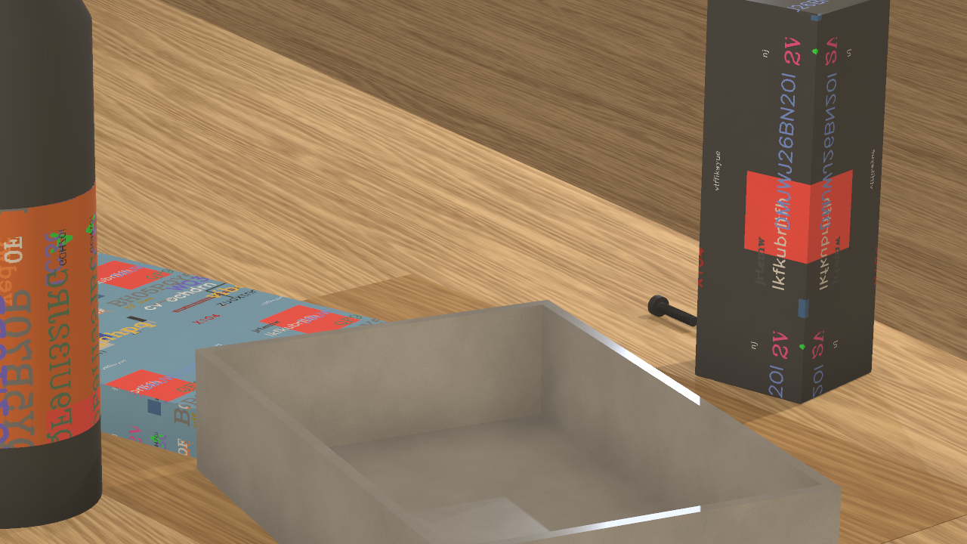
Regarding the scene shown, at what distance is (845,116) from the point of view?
176.3cm

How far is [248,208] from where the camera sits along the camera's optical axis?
6.913ft

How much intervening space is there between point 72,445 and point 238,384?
0.269 ft

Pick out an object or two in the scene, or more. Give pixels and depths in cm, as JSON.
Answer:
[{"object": "bolt", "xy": [664, 307], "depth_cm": 191.2}]

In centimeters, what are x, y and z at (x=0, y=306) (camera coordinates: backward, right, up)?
(-157.8, -22.0, -1.6)

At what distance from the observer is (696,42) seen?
16.377 feet

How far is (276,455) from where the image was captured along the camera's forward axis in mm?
1589

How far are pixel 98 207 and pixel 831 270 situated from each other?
1.721 feet

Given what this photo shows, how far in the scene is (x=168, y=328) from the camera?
1811mm

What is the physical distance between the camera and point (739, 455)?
1.575 m

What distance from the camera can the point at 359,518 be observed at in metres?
1.507

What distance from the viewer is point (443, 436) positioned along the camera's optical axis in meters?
1.727

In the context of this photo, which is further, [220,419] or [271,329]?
[271,329]

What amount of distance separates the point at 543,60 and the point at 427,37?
206 millimetres

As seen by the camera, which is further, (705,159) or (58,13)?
(705,159)

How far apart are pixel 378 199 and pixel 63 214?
22.22 inches

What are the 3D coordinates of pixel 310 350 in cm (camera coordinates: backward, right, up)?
(-169.0, -8.5, -3.9)
